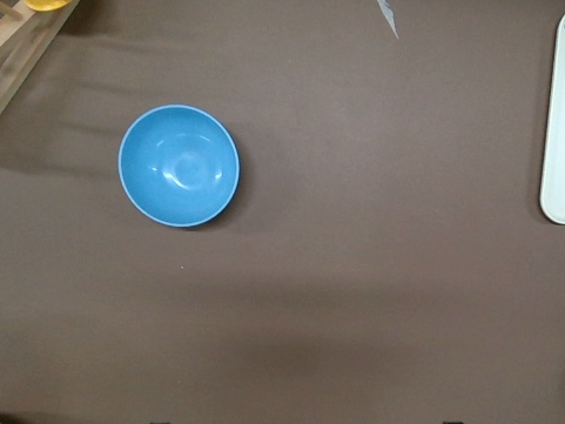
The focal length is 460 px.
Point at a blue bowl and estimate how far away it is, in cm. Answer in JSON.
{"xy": [177, 155], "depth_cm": 54.1}
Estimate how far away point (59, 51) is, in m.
0.533
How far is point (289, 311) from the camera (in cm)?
58.8
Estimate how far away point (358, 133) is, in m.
0.558
